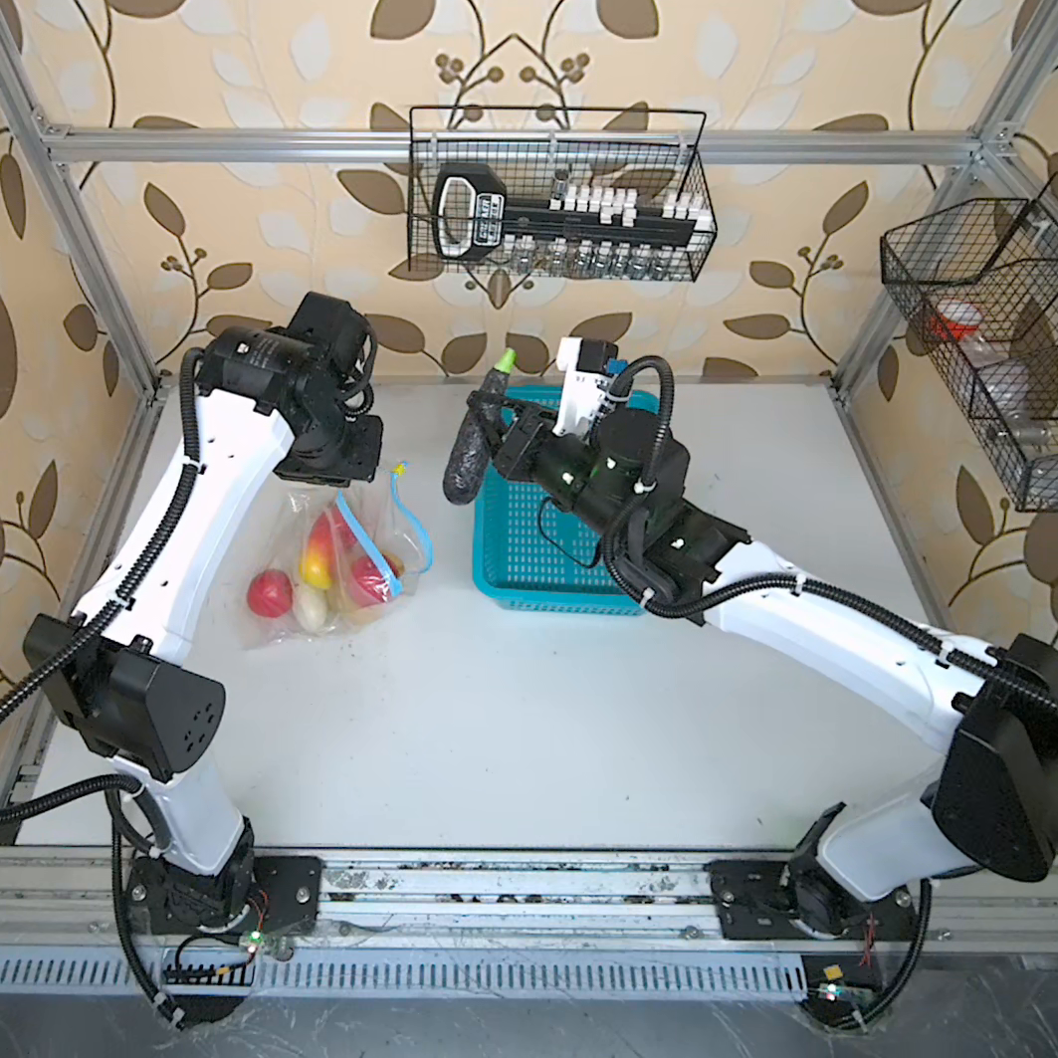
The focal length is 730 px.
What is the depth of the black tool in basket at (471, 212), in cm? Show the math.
Opposite edges: (471, 162), (471, 261)
True span: about 11.6 cm
Apparent span = 261 - 162 = 99 px
Depth = focal length * true span / apparent span = 730 * 11.6 / 99 = 85.5 cm
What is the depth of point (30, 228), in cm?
94.3
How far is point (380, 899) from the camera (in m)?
0.761
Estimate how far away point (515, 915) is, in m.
0.743
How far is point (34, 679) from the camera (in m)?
0.412
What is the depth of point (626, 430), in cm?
57.0
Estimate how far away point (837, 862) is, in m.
0.627
